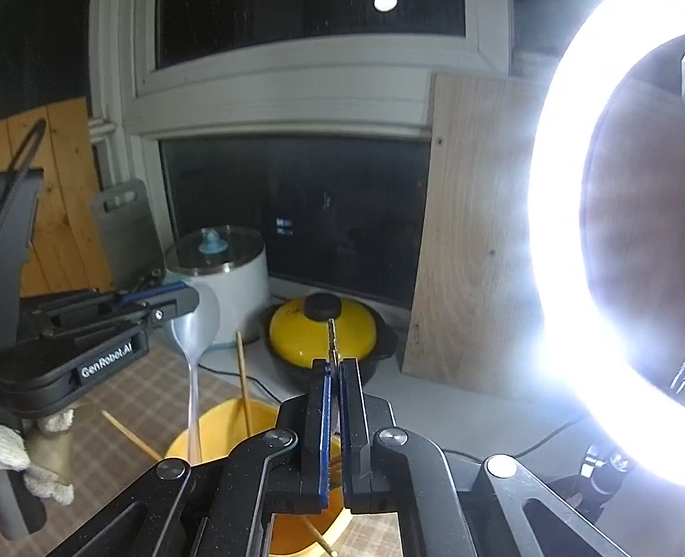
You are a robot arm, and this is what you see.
Which object has the greater depth, the spoon at (196, 324) or pixel (87, 113)? Answer: Pixel (87, 113) is more distant.
Camera-to-yellow bowl at (213, 426) range, in cm? Roughly is fine. Answer: Approximately 26 centimeters.
Pixel (207, 46) and pixel (579, 496): which of them is farther from the lens? Answer: Pixel (207, 46), by depth.
Is it the case that pixel (523, 188) lies farther from the camera than pixel (426, 365)? Answer: No
I'd like the distance from the camera to pixel (313, 162). Measure in cm. Roughly is fine. Answer: It's roughly 55 centimeters from the lens.
